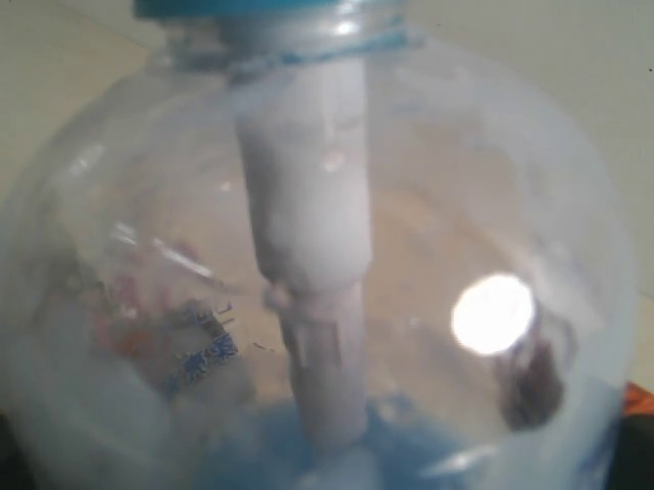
(1) 780 millimetres — is the spot at (126, 69) closer than that to the camera?
Solution: yes
(2) 660 millimetres — is the spot at (612, 187) closer than that to the camera?
Solution: yes
(3) 300 millimetres — is the spot at (26, 25) closer than that to the camera?
Solution: no
(4) 740 millimetres — is the spot at (643, 101) closer than that to the camera?
Solution: yes
(5) 200 millimetres — is the spot at (616, 38) closer than that to the camera?
Solution: no
(6) 300 millimetres — is the spot at (25, 82) closer than that to the camera?
Solution: no
(7) Estimate, in the real 3D scene, the distance from the spot at (126, 69) to the spot at (612, 187). In mm, please.
Solution: 495 millimetres
(8) I'd like to know the distance between the spot at (643, 101) and the spot at (26, 25). In mm, please.
Solution: 641 millimetres
